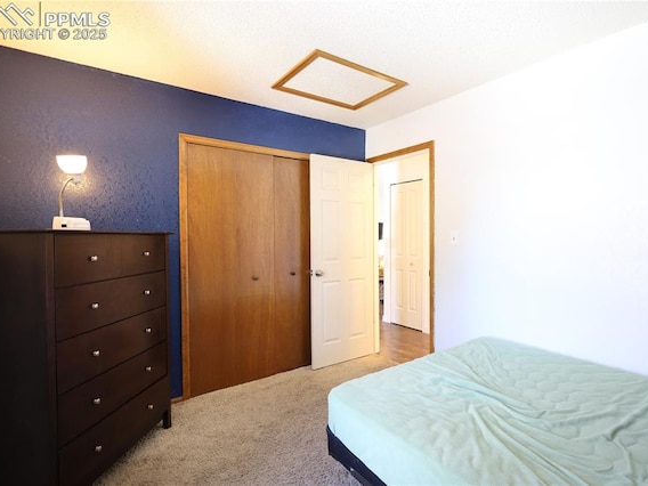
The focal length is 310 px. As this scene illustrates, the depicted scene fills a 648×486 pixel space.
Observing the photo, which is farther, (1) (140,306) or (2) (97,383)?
(1) (140,306)

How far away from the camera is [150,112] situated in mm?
2392

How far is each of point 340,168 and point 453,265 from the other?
145cm

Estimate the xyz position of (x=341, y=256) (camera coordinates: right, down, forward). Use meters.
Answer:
(0.19, 0.13, 3.22)

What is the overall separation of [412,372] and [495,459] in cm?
66

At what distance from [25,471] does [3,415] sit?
0.26 metres

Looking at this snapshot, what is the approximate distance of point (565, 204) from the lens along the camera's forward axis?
1970 millimetres

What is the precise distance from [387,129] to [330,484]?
299 centimetres

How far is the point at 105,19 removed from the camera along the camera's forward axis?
170 centimetres

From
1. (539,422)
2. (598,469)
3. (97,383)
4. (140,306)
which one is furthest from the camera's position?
(140,306)

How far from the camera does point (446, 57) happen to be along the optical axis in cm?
201

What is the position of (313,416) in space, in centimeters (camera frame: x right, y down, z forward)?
(-7, 124, 224)

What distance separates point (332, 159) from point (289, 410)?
226 cm

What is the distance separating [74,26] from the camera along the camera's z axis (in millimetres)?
1782

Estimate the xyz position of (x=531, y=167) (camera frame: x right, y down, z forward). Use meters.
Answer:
(1.43, -0.52, 2.13)

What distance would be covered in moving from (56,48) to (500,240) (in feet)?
10.4

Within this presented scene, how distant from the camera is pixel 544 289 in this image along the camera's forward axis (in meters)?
2.06

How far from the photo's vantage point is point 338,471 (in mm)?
1704

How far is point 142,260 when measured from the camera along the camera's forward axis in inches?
74.8

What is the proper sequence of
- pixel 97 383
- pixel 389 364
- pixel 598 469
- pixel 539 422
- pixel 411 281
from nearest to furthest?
pixel 598 469, pixel 539 422, pixel 97 383, pixel 389 364, pixel 411 281

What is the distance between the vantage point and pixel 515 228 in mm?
2215

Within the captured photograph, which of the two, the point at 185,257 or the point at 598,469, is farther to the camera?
the point at 185,257
